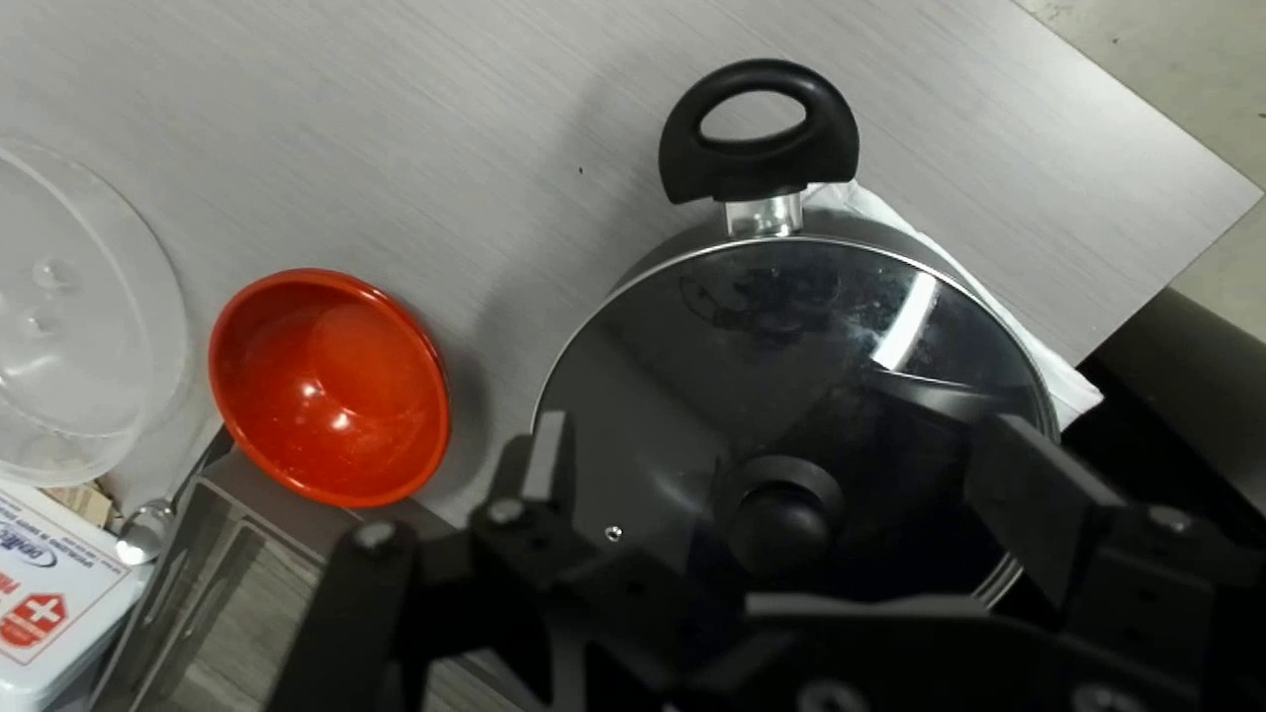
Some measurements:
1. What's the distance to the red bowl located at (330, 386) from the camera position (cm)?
50.9 cm
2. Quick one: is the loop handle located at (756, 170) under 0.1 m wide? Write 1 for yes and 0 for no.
1
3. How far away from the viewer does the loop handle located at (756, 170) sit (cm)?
30.2 cm
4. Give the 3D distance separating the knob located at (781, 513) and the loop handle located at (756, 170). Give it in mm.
144 mm
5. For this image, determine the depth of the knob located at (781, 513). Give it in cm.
30.5 cm
